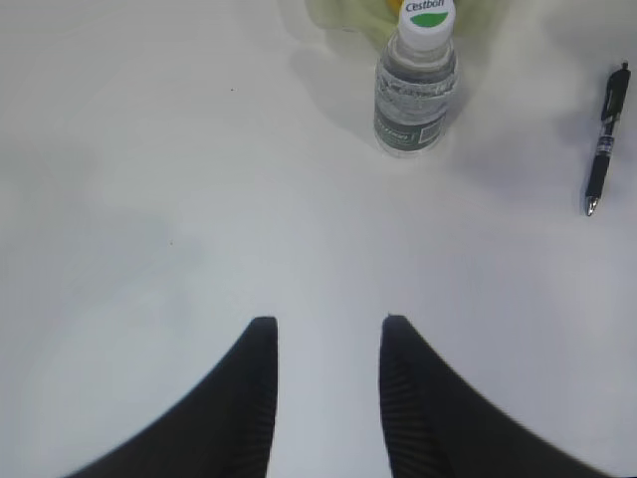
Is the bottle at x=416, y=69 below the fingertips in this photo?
no

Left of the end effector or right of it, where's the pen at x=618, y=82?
right

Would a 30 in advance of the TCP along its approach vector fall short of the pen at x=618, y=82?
no

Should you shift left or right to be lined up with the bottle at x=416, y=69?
right

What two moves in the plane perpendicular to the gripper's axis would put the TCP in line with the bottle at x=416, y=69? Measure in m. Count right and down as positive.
[0.059, -0.052]

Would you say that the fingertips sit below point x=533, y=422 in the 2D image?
no

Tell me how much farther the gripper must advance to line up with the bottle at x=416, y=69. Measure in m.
0.230

